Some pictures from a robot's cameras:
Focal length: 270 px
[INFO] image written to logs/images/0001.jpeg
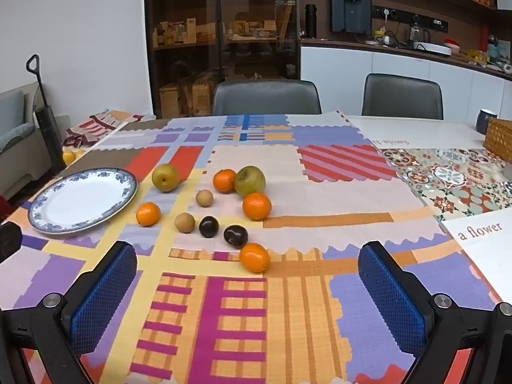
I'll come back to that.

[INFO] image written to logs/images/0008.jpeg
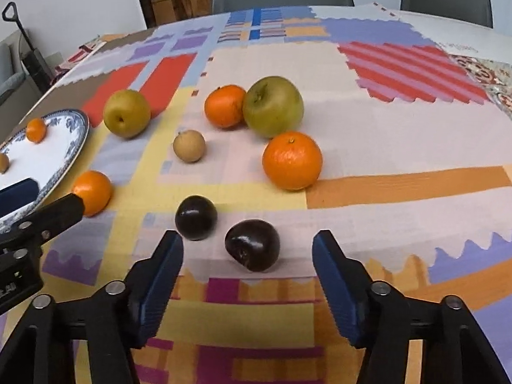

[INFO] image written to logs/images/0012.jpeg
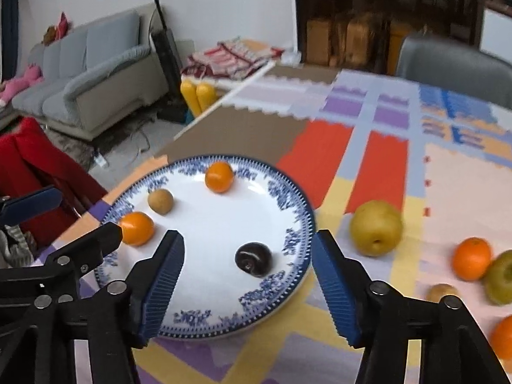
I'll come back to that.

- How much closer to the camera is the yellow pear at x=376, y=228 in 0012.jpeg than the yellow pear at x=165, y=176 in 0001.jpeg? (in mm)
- 239 mm
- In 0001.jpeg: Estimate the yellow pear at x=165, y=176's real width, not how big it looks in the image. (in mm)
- roughly 49 mm
